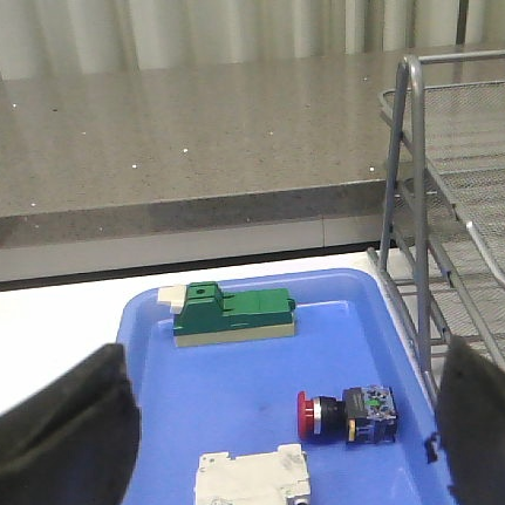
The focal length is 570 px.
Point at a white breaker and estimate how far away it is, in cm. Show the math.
Location: (251, 497)
Edges: (195, 503), (309, 503)
Size in the image = 309 - 195 = 114 px
Actual size: about 7.5 cm
Depth = focal length * actual size / size in the image = 570 * 7.5 / 114 = 37.5 cm
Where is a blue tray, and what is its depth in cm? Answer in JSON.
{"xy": [219, 397], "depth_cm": 50.3}
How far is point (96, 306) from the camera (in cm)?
63.1
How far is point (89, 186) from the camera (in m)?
0.678
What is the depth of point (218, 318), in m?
0.551
